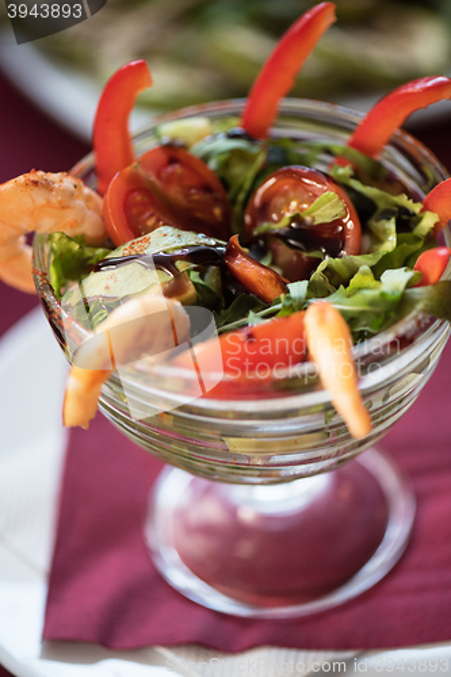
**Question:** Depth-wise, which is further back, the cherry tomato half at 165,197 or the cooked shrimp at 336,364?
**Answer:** I'd go with the cherry tomato half.

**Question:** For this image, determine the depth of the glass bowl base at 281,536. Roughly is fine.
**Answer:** Depth: 33 centimetres.

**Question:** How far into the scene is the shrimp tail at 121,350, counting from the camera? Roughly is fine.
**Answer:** Approximately 25 centimetres.

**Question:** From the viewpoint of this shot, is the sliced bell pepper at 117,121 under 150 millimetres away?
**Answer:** No.

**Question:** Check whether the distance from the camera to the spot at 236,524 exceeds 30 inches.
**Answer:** No.

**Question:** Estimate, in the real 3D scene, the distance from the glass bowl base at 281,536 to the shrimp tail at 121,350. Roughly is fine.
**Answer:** My estimate is 11 centimetres.

